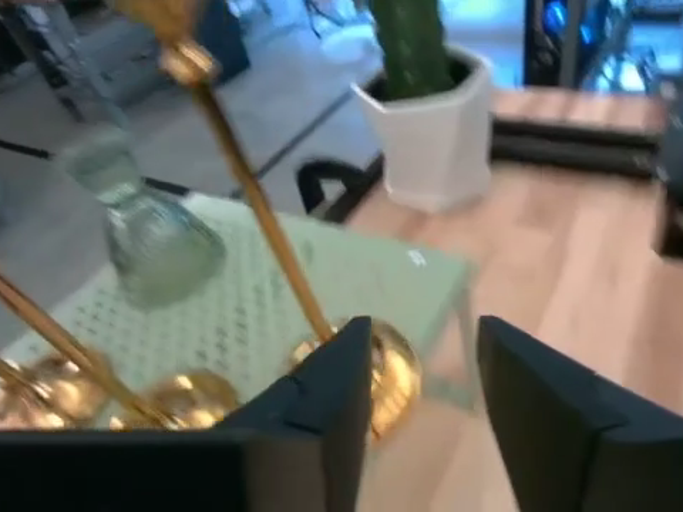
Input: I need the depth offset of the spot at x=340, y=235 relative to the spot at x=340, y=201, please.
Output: -28.2 cm
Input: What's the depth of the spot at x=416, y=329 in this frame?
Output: 22.9 cm
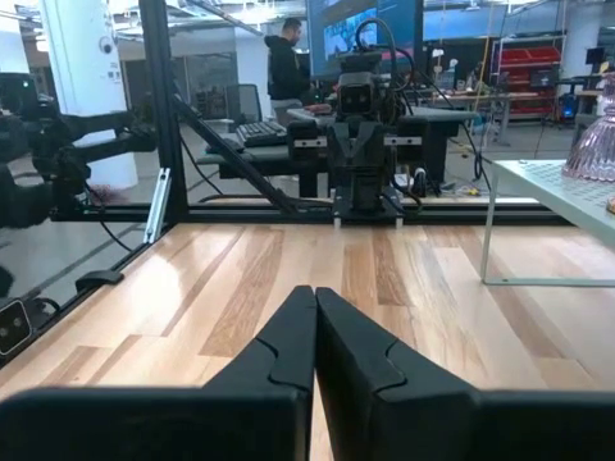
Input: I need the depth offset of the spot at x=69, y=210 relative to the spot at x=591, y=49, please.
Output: -374.4 cm
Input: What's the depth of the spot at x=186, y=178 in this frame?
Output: 76.2 cm
